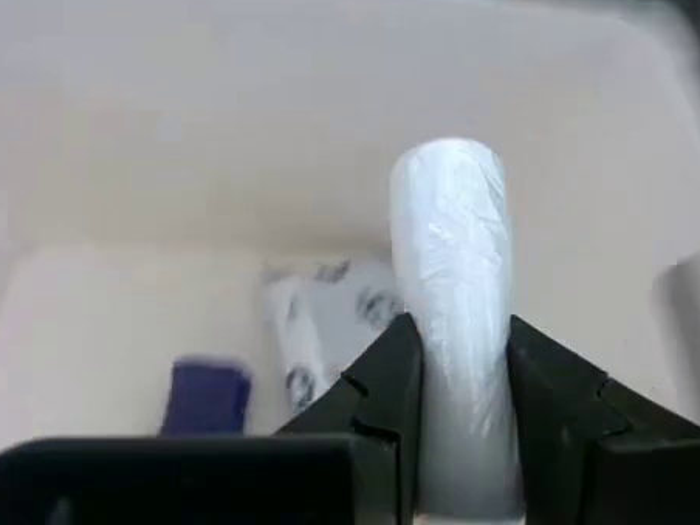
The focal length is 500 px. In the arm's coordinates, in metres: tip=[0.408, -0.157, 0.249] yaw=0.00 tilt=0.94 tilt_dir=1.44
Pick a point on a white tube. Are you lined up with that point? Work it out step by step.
White tube: pixel (449, 284)
Spot straight below the gripper: (455, 333)
Error right in the image ~ -0.006 m
Error up in the image ~ 0.002 m
Image right, in the arm's axes = (cos(yaw), sin(yaw)) = (cos(0.00), sin(0.00)) = (1.000, 0.000)
Image up, in the arm's axes = (-sin(yaw), cos(yaw)) = (0.000, 1.000)
Move = error right * image right + error up * image up = -0.006 * (1.000, 0.000) + 0.002 * (0.000, 1.000) = (-0.006, 0.002) m
Goal = tip + move = (0.408, -0.157) + (-0.006, 0.002) = (0.402, -0.155) m
Distance to move = sqrt((-0.006)**2 + 0.002**2) = 0.006 m
Lined up (within 0.02 m)? 0.006 < 0.02, so yes
